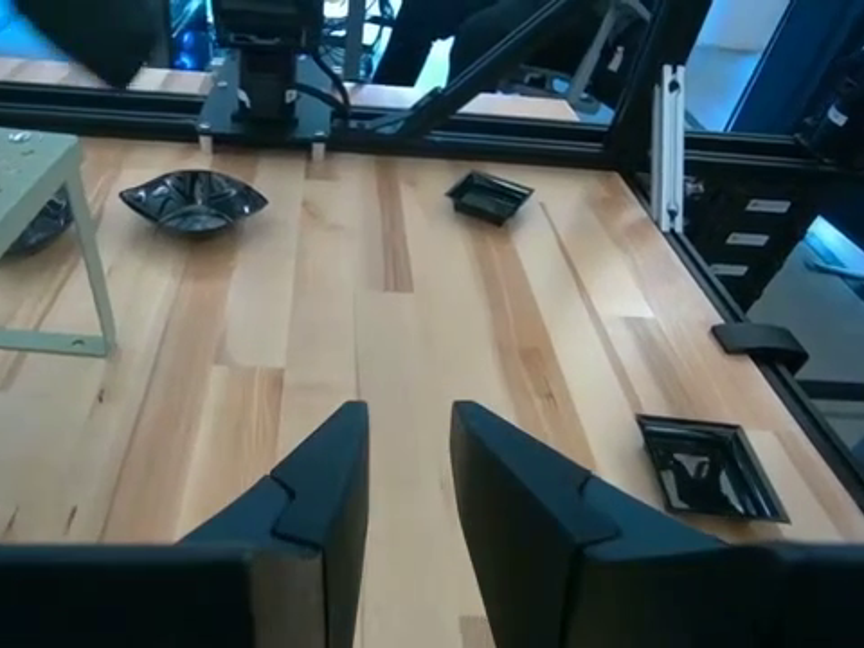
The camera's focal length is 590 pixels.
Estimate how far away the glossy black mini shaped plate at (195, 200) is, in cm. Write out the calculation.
Real size ~ 10.7 cm
Edges: (125, 203), (267, 203)
Apparent size = 267 - 125 = 142 px
Distance from the camera = focal length * real size / apparent size = 590 * 10.7 / 142 = 44.5 cm
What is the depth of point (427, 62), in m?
2.28
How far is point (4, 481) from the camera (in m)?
0.28
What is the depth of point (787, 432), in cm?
35.3
